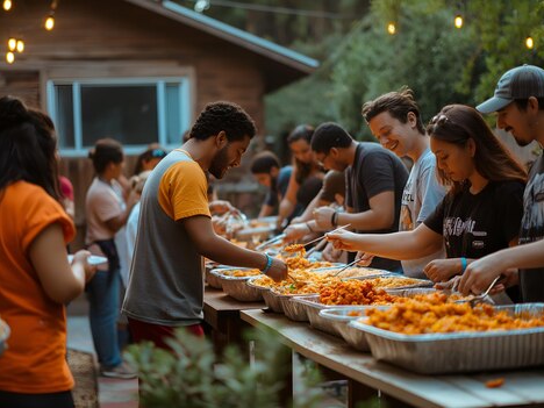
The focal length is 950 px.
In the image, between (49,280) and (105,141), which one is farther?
(105,141)

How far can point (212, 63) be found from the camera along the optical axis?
14474 millimetres

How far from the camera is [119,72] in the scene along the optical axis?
47.0 feet

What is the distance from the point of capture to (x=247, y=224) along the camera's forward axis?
31.1 ft

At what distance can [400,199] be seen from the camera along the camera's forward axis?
22.0 ft

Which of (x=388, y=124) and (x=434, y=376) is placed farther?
(x=388, y=124)

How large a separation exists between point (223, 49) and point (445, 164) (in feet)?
34.3

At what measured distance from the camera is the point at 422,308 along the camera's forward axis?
11.2 feet

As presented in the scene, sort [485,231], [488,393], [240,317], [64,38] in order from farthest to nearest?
[64,38] > [240,317] > [485,231] > [488,393]

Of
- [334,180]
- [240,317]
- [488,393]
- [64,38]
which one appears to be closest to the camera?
[488,393]

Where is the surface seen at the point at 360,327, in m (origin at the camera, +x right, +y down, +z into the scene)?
(0.32, 0.45, 3.44)

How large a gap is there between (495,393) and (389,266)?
3591 millimetres

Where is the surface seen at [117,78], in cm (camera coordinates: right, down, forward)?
(-234, -190, 1436)

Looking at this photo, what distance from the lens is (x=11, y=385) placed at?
3.24 metres

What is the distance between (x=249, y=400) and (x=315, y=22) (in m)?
30.3

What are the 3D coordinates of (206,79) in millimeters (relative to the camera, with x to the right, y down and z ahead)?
(-1002, -1897, 14443)

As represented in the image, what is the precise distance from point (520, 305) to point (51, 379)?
5.66 ft

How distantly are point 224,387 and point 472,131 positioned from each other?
7.34ft

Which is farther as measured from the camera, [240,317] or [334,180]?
[334,180]

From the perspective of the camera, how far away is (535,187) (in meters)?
3.85

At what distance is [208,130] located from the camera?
16.0 feet

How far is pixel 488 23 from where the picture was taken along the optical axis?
34.5ft

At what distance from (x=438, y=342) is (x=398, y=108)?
122 inches
